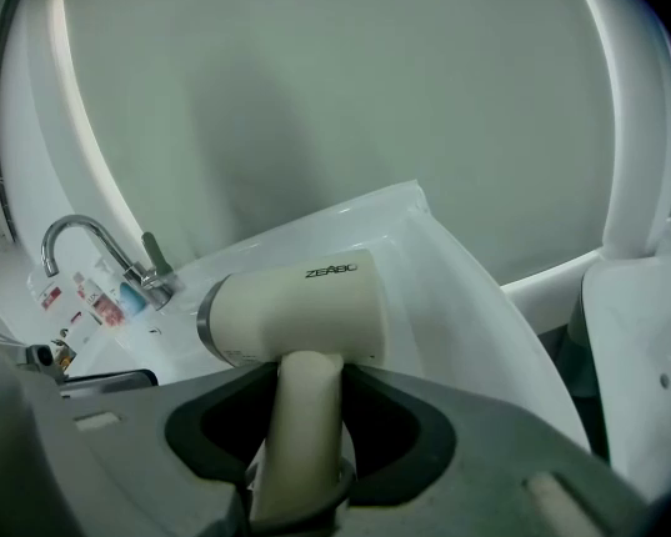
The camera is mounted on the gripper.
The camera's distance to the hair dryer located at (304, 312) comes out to 8.8cm.
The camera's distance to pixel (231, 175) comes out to 34.9cm.
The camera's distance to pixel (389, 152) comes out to 31.7cm.
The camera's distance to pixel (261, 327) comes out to 8.9cm.
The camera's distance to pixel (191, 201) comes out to 38.2cm.
